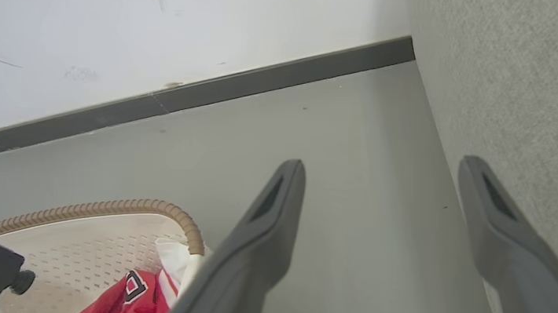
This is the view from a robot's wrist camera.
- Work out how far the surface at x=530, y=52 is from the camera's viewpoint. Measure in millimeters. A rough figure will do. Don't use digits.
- one hundred thirty-five millimetres
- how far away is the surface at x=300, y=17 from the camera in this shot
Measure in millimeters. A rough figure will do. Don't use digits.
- four hundred eighty-three millimetres
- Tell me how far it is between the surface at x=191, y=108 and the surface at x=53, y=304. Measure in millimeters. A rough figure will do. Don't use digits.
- three hundred millimetres
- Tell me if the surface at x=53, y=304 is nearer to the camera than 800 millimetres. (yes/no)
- yes
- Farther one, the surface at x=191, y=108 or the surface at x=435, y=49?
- the surface at x=191, y=108
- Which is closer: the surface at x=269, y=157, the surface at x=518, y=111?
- the surface at x=518, y=111
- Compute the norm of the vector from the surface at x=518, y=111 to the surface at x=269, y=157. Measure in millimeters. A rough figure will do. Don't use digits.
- three hundred ninety-seven millimetres
